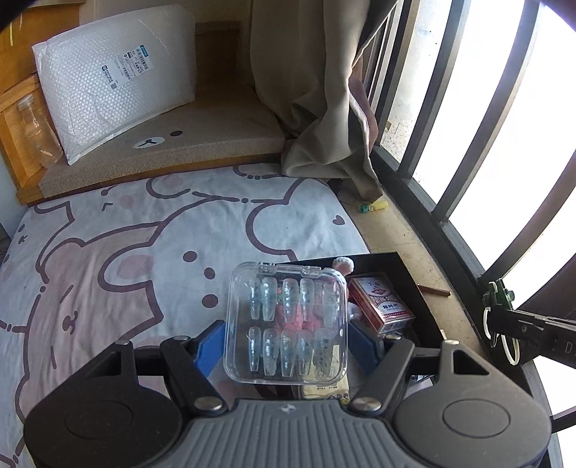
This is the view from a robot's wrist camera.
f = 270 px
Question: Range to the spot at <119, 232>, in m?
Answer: 0.388 metres

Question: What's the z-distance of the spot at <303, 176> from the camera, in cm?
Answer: 53.1 centimetres

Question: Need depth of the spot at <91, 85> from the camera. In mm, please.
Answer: 360 millimetres

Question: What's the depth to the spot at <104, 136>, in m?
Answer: 0.446 metres

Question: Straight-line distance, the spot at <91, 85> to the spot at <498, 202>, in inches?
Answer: 31.3 inches

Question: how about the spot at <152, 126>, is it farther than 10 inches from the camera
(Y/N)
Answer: Y

